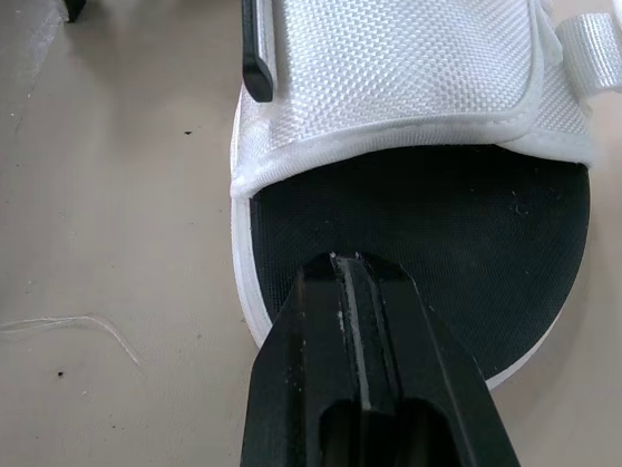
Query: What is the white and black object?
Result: An open-toed shoe or sandal
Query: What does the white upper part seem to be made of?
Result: Woven fabric mesh
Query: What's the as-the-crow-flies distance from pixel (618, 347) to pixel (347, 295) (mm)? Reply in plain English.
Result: ~97 mm
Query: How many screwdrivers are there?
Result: There are no screwdrivers in view.
